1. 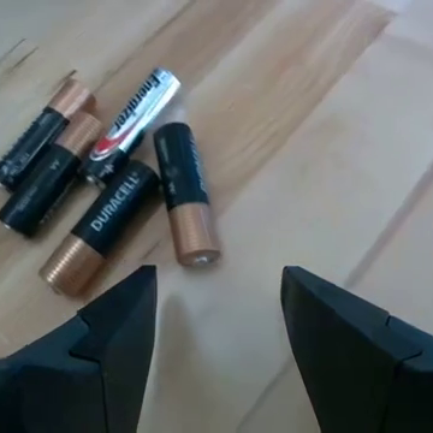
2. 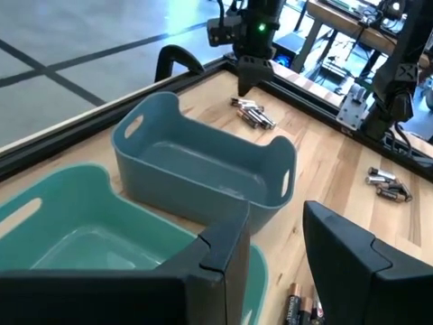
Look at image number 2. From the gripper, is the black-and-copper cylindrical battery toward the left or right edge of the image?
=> Right.
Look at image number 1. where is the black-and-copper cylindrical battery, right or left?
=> Left.
